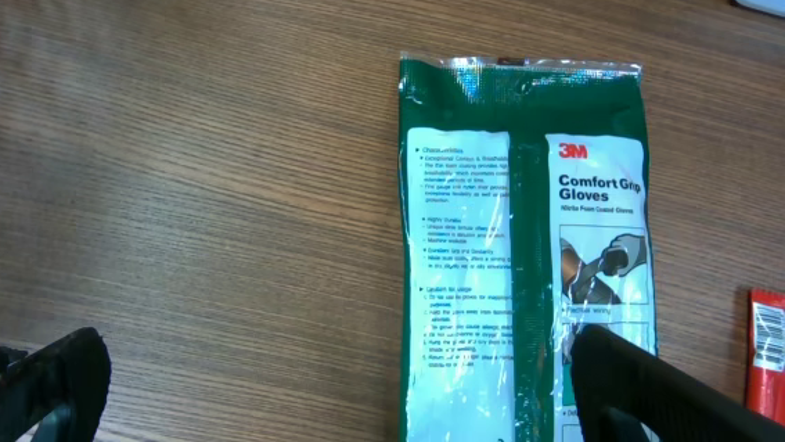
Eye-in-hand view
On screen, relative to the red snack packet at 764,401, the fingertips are higher.
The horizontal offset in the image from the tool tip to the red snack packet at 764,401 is 21.6 cm to the right.
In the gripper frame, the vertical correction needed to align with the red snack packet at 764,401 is 12.3 cm down.
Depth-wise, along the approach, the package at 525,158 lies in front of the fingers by 14.4 cm.
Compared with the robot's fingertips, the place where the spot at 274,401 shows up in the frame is lower.
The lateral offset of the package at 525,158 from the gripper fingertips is 9.4 cm to the right.
